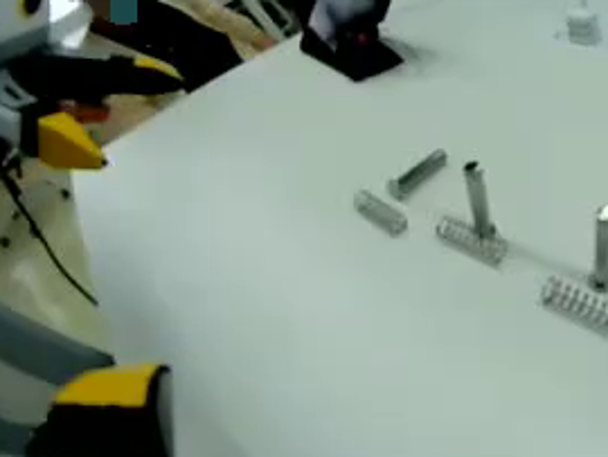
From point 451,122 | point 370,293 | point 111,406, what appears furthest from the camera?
point 451,122

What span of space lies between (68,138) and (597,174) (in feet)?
1.147

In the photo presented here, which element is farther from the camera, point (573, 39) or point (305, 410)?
point (573, 39)

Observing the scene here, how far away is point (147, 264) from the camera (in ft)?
1.406

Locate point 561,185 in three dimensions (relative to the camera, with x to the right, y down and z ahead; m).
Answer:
(0.187, -0.027, 0.308)

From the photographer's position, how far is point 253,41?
1112 mm

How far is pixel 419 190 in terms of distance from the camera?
14.47 inches

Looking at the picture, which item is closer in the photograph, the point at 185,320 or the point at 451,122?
the point at 185,320

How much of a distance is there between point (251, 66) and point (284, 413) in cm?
63.5

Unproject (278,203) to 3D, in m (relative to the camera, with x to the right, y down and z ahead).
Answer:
(-0.023, -0.022, 0.428)

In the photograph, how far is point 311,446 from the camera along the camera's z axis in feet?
0.793

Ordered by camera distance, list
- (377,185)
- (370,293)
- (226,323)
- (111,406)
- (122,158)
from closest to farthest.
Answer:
1. (111,406)
2. (370,293)
3. (226,323)
4. (377,185)
5. (122,158)

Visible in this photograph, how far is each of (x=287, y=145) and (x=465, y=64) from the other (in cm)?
23.1

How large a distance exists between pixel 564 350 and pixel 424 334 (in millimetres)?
82

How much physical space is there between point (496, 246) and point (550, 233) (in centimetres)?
3.8

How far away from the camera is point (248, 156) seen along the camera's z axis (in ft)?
1.699

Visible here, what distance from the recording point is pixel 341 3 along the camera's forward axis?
0.616 metres

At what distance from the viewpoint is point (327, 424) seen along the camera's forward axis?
0.249 metres

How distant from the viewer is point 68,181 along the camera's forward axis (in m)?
2.813

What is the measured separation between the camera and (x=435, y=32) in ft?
2.019

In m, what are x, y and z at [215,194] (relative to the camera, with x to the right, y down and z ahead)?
(-0.092, -0.032, 0.482)

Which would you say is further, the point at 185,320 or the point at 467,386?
the point at 185,320

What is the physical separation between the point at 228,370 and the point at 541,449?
0.195 m
